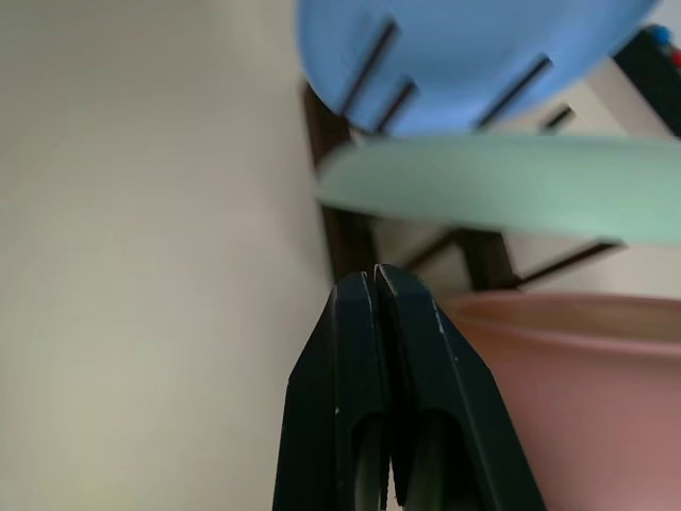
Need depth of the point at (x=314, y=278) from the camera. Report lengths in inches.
Around 9.8 in
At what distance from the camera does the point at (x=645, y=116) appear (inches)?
Around 20.2 in
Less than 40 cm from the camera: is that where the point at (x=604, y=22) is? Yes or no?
Yes
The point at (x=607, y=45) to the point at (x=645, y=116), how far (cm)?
Around 32.5 cm
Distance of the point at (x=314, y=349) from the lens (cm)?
Around 6.9 cm
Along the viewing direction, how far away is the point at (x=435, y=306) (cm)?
Around 7.3 cm
